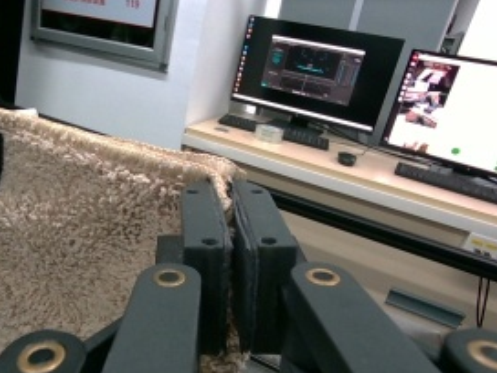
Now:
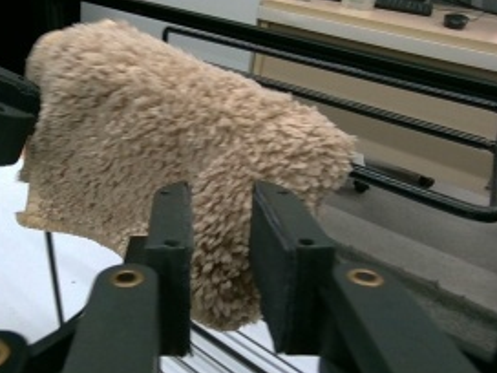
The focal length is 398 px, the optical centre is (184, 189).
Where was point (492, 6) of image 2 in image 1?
[373, 143]
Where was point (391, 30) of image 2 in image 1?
[296, 164]
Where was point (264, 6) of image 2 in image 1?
[187, 134]
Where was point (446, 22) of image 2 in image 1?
[340, 159]
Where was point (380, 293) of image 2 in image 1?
on the gripper
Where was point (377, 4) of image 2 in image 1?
[284, 137]
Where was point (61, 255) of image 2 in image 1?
out of view
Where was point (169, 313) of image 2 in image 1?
on the gripper
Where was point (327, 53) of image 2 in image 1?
hidden
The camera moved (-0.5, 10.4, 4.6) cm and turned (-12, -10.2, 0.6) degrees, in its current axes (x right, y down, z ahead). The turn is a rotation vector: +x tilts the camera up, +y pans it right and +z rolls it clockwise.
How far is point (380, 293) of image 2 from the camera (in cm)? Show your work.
Match in image 1: it moves with the camera, so can't triangulate
Depth ≈ 6.4 cm
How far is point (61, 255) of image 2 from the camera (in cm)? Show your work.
Match in image 1: out of view, so can't triangulate
Depth ≈ 44.1 cm
